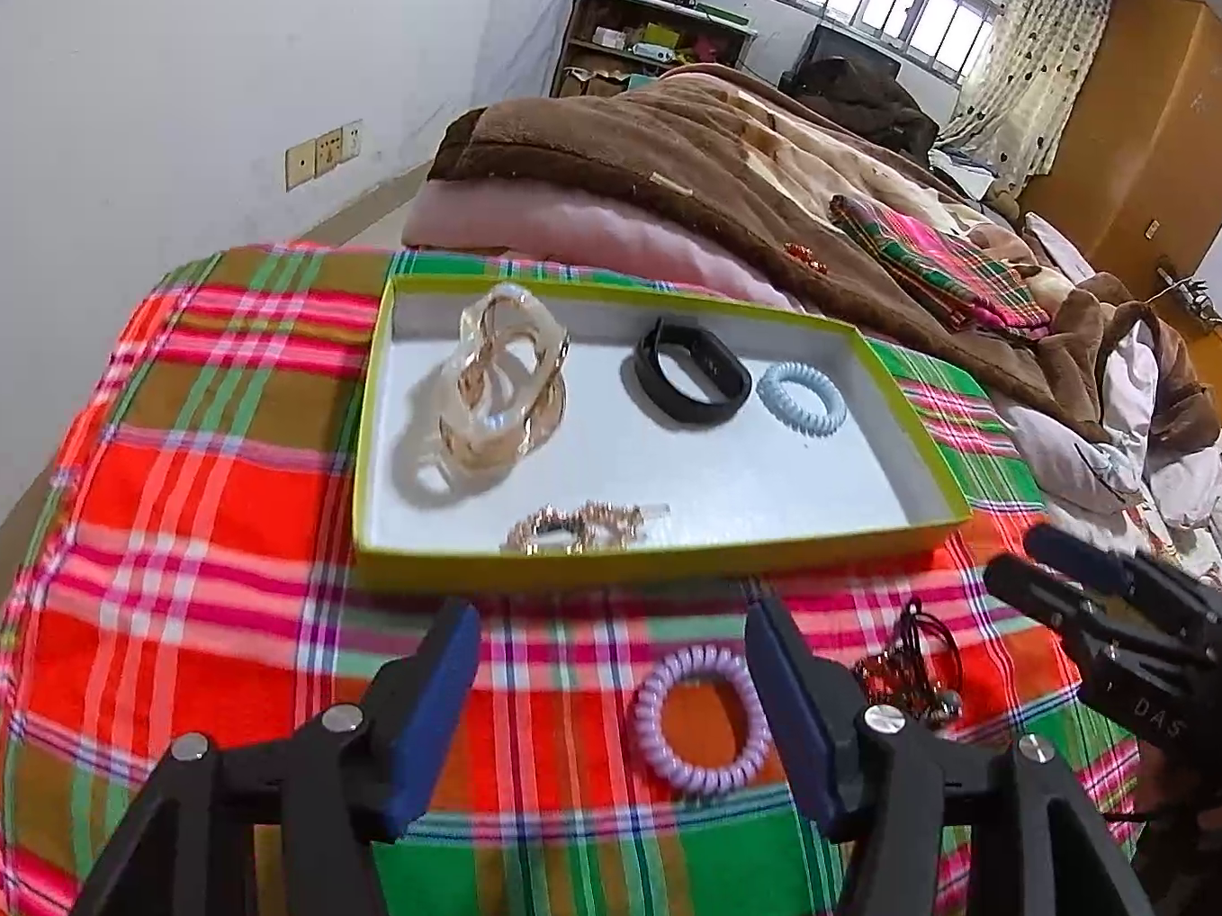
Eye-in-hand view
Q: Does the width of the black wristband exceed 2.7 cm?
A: Yes.
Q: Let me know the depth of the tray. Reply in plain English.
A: The camera sees the tray at a depth of 25.1 cm.
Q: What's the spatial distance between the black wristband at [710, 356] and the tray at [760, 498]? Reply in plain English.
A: As the crow flies, the black wristband at [710, 356] to the tray at [760, 498] is 8.6 cm.
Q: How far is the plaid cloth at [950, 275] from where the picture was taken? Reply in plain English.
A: The camera is separated from the plaid cloth at [950, 275] by 61.4 cm.
